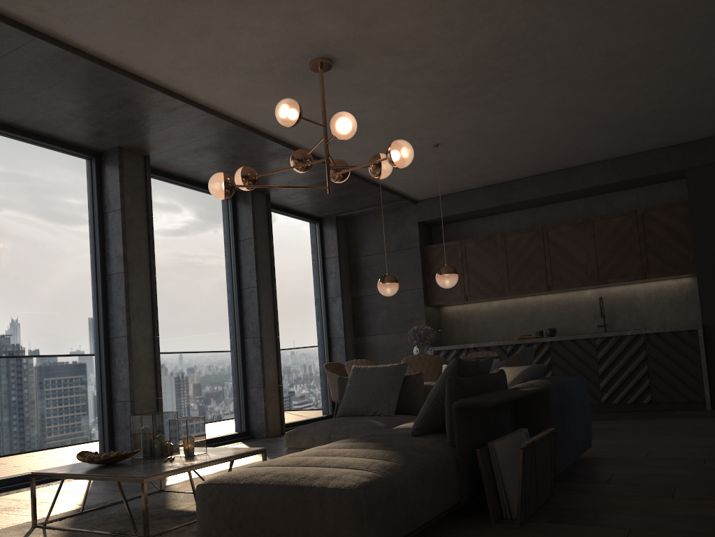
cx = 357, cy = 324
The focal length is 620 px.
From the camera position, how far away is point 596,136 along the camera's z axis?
6687 millimetres

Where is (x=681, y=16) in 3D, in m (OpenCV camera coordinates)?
(2.28, -2.17, 4.34)

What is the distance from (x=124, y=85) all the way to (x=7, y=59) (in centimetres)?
78

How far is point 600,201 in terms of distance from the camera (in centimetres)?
802

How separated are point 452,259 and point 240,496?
6644 millimetres

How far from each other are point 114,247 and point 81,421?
163 cm

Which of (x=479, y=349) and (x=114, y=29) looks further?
(x=479, y=349)

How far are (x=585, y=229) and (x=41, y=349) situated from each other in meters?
6.27

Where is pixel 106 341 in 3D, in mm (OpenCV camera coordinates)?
(-2370, 155, 5823)

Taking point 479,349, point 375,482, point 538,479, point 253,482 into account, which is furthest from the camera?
point 479,349

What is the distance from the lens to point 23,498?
14.6 ft

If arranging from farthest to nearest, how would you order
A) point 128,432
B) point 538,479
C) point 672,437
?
point 128,432 → point 672,437 → point 538,479

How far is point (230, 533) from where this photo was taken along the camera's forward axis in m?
2.50

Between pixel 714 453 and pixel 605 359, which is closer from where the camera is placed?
pixel 714 453

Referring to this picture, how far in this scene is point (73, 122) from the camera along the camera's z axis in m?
5.23

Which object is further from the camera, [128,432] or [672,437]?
[128,432]

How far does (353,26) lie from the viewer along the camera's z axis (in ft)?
13.7

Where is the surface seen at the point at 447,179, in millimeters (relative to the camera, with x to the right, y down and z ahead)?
(1155, -1859, 7874)

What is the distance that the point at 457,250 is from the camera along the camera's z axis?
28.3 feet

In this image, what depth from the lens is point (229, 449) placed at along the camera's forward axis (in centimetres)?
379

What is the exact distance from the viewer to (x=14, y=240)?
17.0 ft

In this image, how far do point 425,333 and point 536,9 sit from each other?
3.27 metres

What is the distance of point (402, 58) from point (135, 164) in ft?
9.52
